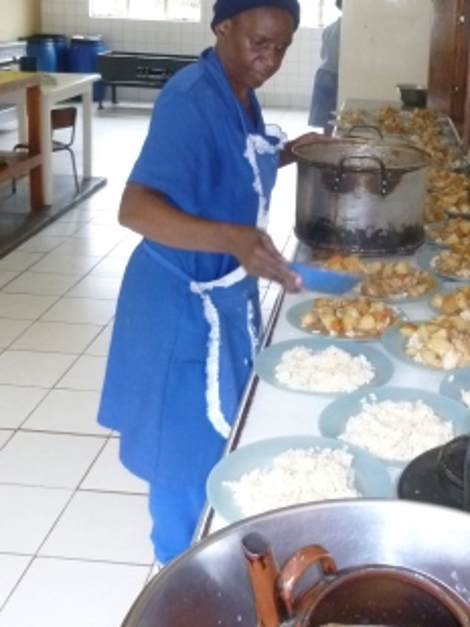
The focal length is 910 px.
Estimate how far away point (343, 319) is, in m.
1.899
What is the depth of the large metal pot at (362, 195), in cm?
224.0
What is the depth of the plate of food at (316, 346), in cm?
165.5
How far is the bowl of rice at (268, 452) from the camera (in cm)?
126.0
